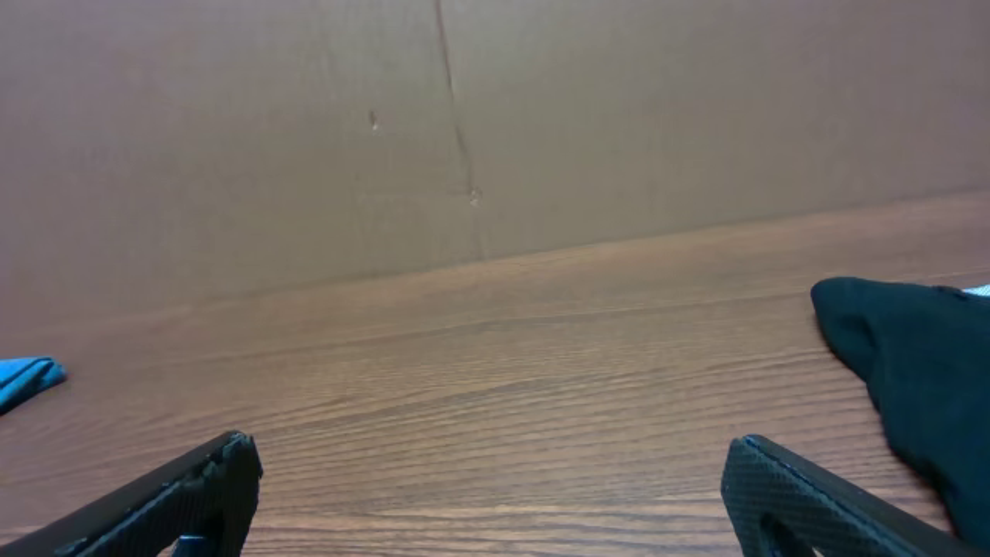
Measured from the fingertips, the black garment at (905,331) is 0.357 m away.
